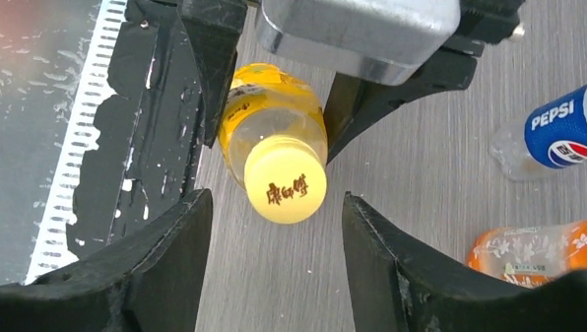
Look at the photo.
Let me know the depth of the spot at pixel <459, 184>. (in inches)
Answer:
18.2 inches
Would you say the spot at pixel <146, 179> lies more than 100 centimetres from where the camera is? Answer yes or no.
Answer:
No
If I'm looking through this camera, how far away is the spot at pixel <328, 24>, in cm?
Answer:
9.0 centimetres
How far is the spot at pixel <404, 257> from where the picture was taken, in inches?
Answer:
3.5 inches
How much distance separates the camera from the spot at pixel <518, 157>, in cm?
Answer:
42.8 centimetres
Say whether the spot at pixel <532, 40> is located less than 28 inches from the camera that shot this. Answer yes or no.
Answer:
Yes
